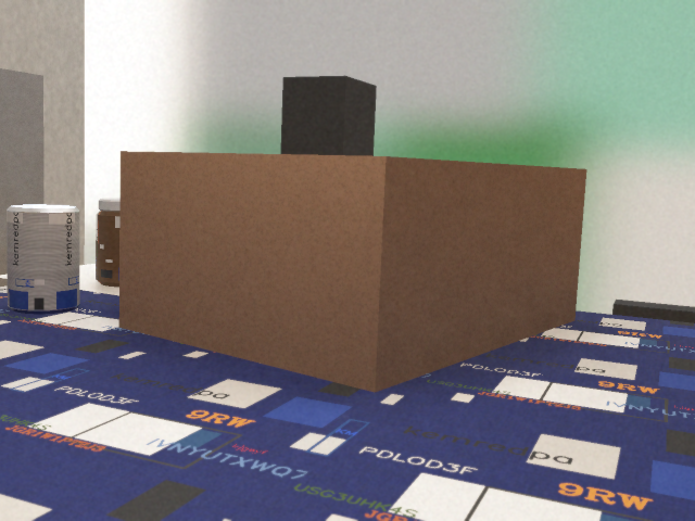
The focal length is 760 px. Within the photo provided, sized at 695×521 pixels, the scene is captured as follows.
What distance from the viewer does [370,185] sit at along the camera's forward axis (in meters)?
0.545

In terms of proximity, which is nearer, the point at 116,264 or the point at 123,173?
the point at 123,173

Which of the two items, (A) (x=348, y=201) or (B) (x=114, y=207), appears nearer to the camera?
(A) (x=348, y=201)

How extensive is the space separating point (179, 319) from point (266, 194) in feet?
0.505

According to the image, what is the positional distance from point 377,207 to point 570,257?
376 millimetres

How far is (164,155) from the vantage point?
0.674 meters

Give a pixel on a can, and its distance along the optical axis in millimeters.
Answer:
(43,258), 768 millimeters

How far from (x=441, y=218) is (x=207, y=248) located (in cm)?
19.9

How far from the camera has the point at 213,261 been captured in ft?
2.120

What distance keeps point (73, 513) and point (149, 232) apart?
15.15 inches

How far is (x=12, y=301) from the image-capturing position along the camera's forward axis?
777mm

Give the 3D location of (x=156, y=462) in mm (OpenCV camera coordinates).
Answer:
(-102, 109, 404)

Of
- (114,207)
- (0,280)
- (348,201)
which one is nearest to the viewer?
(348,201)

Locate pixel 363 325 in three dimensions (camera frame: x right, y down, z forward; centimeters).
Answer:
(1.1, 4.7, 55.8)

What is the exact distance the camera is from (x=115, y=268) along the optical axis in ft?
3.143

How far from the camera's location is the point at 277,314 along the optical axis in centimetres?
60.7

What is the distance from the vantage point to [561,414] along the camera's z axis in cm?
52.8

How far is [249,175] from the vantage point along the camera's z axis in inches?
24.19
